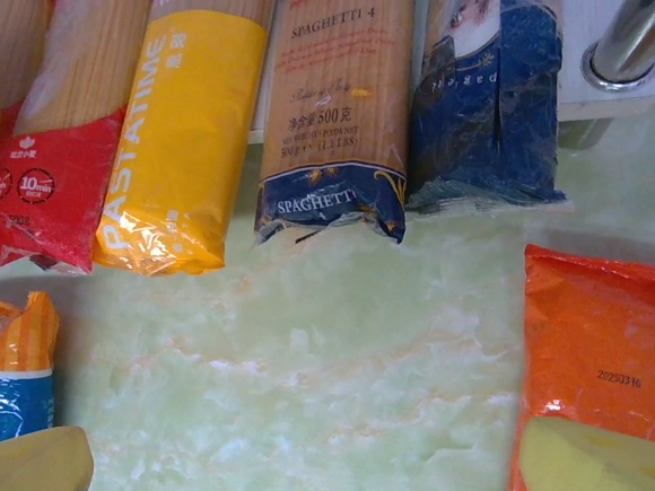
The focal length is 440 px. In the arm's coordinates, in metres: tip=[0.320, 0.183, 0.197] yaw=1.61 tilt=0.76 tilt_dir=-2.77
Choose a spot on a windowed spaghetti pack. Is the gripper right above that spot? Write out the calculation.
Windowed spaghetti pack: at (184, 141)
Spot straight below the gripper: (399, 411)
Error right in the picture ≈ -0.090 m
Error up in the picture ≈ 0.143 m
Picture right, in the arm's axes = (cos(yaw), sin(yaw)) = (cos(1.61), sin(1.61)) = (-0.039, 0.999)
Picture up, in the arm's axes = (-sin(yaw), cos(yaw)) = (-0.999, -0.039)
Move = error right × picture right + error up × picture up = -0.090 × (-0.039, 0.999) + 0.143 × (-0.999, -0.039) = (-0.139, -0.095) m
Target = tip + move = (0.320, 0.183) + (-0.139, -0.095) = (0.181, 0.088) m
Distance to move = √((-0.139)² + (-0.095)²) = 0.168 m
Lined up (within 0.02 m)? 0.168 ≥ 0.02, so no
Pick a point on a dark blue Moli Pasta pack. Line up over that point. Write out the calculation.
Dark blue Moli Pasta pack: at (486, 96)
Spot straight below the gripper: (399, 411)
Error right in the picture ≈ 0.058 m
Error up in the picture ≈ 0.129 m
Picture right, in the arm's axes = (cos(yaw), sin(yaw)) = (cos(1.61), sin(1.61)) = (-0.039, 0.999)
Picture up, in the arm's axes = (-sin(yaw), cos(yaw)) = (-0.999, -0.039)
Move = error right × picture right + error up × picture up = 0.058 × (-0.039, 0.999) + 0.129 × (-0.999, -0.039) = (-0.131, 0.053) m
Target = tip + move = (0.320, 0.183) + (-0.131, 0.053) = (0.189, 0.236) m
Distance to move = √((-0.131)² + 0.053²) = 0.141 m
Lined up already (within 0.02 m)? 0.141 ≥ 0.02, so no
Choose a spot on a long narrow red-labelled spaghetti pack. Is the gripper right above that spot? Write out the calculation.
Long narrow red-labelled spaghetti pack: at (61, 149)
Spot straight below the gripper: (399, 411)
Error right in the picture ≈ -0.167 m
Error up in the picture ≈ 0.150 m
Picture right, in the arm's axes = (cos(yaw), sin(yaw)) = (cos(1.61), sin(1.61)) = (-0.039, 0.999)
Picture up, in the arm's axes = (-sin(yaw), cos(yaw)) = (-0.999, -0.039)
Move = error right × picture right + error up × picture up = -0.167 × (-0.039, 0.999) + 0.150 × (-0.999, -0.039) = (-0.143, -0.173) m
Target = tip + move = (0.320, 0.183) + (-0.143, -0.173) = (0.177, 0.010) m
Distance to move = √((-0.143)² + (-0.173)²) = 0.224 m
Lined up (within 0.02 m)? 0.224 ≥ 0.02, so no
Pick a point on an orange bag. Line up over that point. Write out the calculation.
Orange bag: at (591, 305)
Spot straight below the gripper: (399, 411)
Error right in the picture ≈ 0.099 m
Error up in the picture ≈ 0.047 m
Picture right, in the arm's axes = (cos(yaw), sin(yaw)) = (cos(1.61), sin(1.61)) = (-0.039, 0.999)
Picture up, in the arm's axes = (-sin(yaw), cos(yaw)) = (-0.999, -0.039)
Move = error right × picture right + error up × picture up = 0.099 × (-0.039, 0.999) + 0.047 × (-0.999, -0.039) = (-0.051, 0.097) m
Target = tip + move = (0.320, 0.183) + (-0.051, 0.097) = (0.269, 0.280) m
Distance to move = √((-0.051)² + 0.097²) = 0.110 m
Lined up already (within 0.02 m)? 0.110 ≥ 0.02, so no
